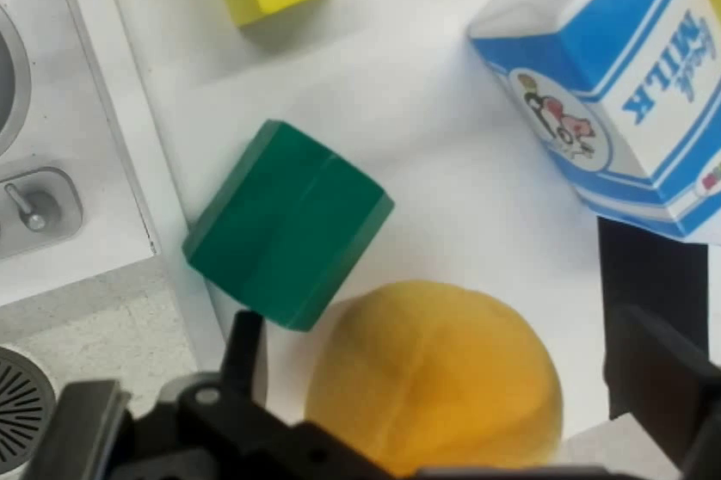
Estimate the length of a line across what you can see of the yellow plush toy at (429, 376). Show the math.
True size ≈ 6.5 cm
Edges: (307, 386), (554, 367)
Size in the image = sqrt((554 - 307)^2 + (386 - 367)^2) = 248 px
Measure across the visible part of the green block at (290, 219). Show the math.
True size ≈ 4.2 cm
Edges: (235, 300), (337, 154)
Size in the image = sqrt((337 - 235)^2 + (300 - 154)^2) = 178 px
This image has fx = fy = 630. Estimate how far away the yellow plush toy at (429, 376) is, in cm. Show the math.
Depth = focal length * true size / size in the image = 630 * 6.5 / 248 = 16.5 cm
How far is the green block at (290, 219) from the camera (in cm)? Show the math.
Depth = focal length * true size / size in the image = 630 * 4.2 / 178 = 14.9 cm
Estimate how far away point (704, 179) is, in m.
0.170
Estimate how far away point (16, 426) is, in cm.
92.7
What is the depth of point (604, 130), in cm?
16.3
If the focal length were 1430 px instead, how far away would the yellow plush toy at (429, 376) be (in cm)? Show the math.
Depth = focal length * true size / size in the image = 1430 * 6.5 / 248 = 37.5 cm
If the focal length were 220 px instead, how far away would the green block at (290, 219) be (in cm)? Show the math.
Depth = focal length * true size / size in the image = 220 * 4.2 / 178 = 5.2 cm
